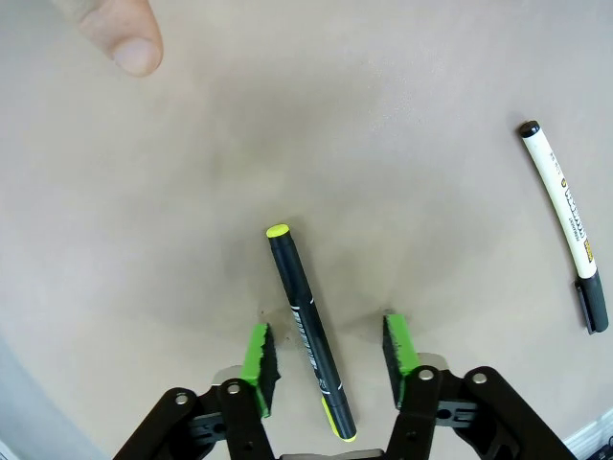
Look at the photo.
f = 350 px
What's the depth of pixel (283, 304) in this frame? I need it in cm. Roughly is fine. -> 15cm
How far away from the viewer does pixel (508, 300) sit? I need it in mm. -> 150mm
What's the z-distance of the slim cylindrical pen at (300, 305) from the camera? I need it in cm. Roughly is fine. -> 14cm
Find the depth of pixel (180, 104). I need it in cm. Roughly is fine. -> 13cm
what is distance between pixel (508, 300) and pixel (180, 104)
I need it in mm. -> 174mm
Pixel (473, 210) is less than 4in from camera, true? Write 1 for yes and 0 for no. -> 0
